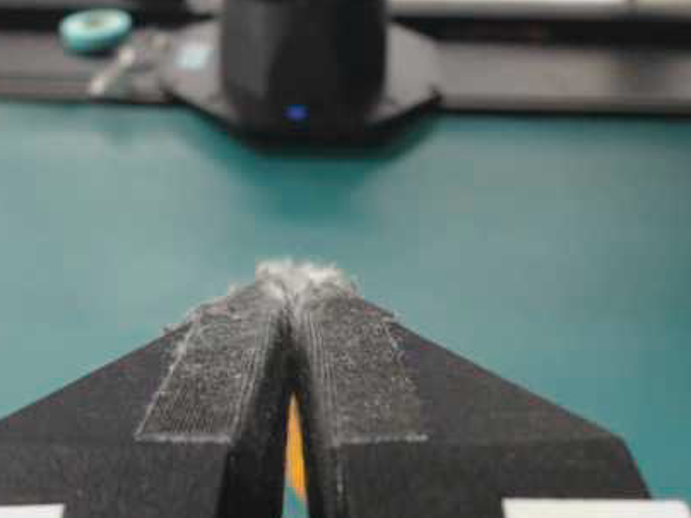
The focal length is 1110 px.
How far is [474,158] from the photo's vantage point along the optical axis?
76.9 cm

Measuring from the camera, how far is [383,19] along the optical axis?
0.765 meters

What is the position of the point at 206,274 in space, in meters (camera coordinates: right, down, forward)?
(-0.081, 0.009, 0.646)

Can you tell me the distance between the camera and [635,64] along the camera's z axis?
91.9cm

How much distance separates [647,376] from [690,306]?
0.070m

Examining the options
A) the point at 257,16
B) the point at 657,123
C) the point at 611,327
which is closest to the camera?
the point at 611,327

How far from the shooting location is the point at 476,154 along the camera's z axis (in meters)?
0.774

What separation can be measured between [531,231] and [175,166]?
0.237 m

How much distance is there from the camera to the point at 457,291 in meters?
0.642

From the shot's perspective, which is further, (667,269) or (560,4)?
(560,4)

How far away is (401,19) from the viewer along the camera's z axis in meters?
0.925

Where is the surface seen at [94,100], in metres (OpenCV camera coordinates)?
(-0.184, -0.117, 0.809)

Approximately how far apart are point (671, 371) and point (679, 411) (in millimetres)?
34

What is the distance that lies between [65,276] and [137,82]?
239 mm

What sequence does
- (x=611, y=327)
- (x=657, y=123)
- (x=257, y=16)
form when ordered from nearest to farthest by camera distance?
(x=611, y=327), (x=257, y=16), (x=657, y=123)

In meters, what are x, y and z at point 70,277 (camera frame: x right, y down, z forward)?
(-0.158, 0.011, 0.636)

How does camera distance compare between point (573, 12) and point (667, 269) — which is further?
point (573, 12)

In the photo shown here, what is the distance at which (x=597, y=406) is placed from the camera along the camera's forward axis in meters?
0.574

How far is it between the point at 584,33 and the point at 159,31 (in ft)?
1.160

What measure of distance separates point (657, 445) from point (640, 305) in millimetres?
116

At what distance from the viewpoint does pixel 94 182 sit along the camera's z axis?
0.720 m

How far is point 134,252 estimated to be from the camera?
2.164 feet
